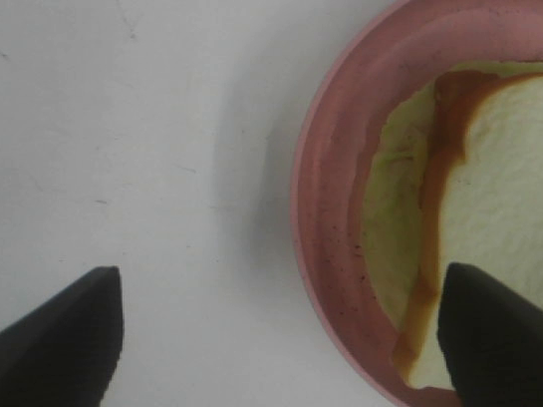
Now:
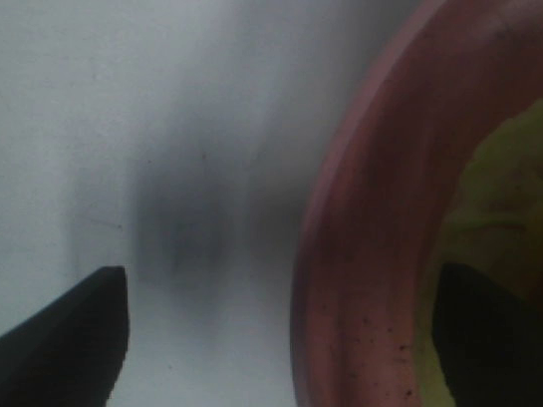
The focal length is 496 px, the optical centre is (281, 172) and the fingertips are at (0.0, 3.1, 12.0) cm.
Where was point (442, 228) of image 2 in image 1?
[373, 163]
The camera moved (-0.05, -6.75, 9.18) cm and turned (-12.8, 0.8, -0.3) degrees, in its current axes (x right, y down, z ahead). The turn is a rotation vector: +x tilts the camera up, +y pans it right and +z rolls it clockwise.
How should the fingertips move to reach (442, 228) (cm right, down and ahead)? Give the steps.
In image 1: (373, 163)
Lens distortion: small
Corrected for the turn = (373, 163) rotated by (12.8, -0.8, 0.3) degrees = (369, 50)
Parallax in y = 50 − 228 = -178 px
Pixels from centre = 50 − 172 = -122 px
Depth = (focal length × move down − pixels from centre × move ahead) / parallax = (496 × (-6.75) − (-122) × 9.18) / (-178) = (-3348 − (-1119.96)) / (-178) = -2228.04 / (-178) = 12.5 cm
Right of the camera = (x − centre x) × depth / focal length = (442 − 281) × 12.5 / 496 = 4.1 cm
Down from the camera = (y − centre y) × depth / focal length = (228 − 172) × 12.5 / 496 = 1.4 cm
From the fingertips = (right, down, depth) − fingertips = (4.1, 1.4, 12.5) − (0.0, 3.1, 12.0) = (4.1, -1.7, 0.5) cm
Between the fingers? maybe
